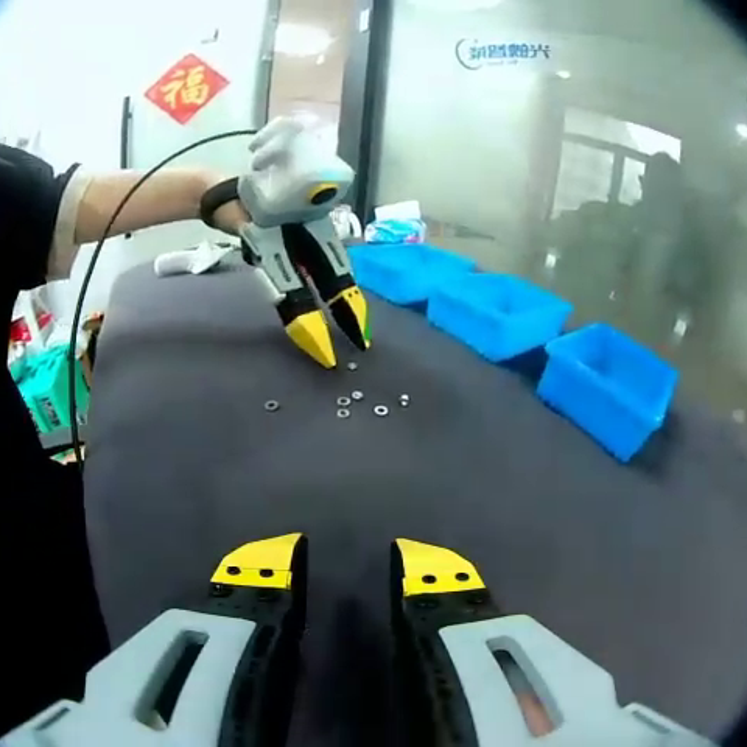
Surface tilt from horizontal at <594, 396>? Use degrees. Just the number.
82
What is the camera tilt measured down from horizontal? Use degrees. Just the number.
33
